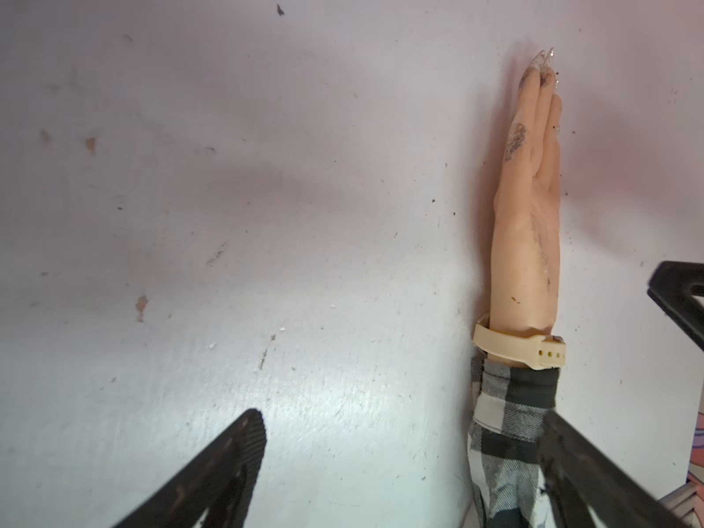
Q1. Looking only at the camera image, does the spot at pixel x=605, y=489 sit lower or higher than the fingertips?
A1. The spot at pixel x=605, y=489 is lower in the camera image.

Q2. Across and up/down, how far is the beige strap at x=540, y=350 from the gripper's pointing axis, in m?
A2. Go 0.092 meters to the right and 0.044 meters down.

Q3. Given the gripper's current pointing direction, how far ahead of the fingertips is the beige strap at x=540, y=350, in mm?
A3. Around 79 millimeters forward.

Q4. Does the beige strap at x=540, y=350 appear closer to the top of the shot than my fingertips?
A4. Yes.

